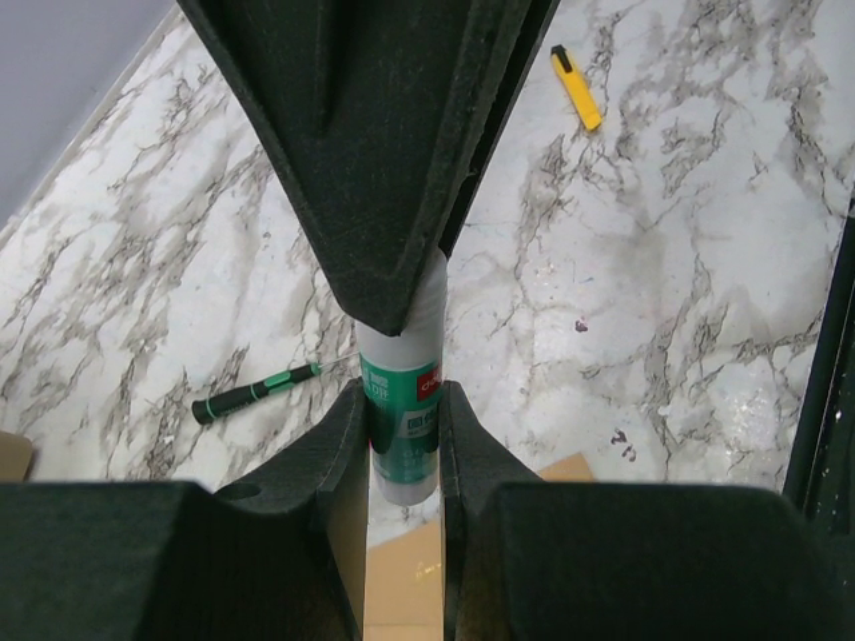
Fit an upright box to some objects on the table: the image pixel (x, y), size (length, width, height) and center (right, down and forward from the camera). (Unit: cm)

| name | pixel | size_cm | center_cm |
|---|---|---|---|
| green and black screwdriver | [221, 405] | [12.3, 1.5, 1.7] | [-11.5, 4.9, 39.1] |

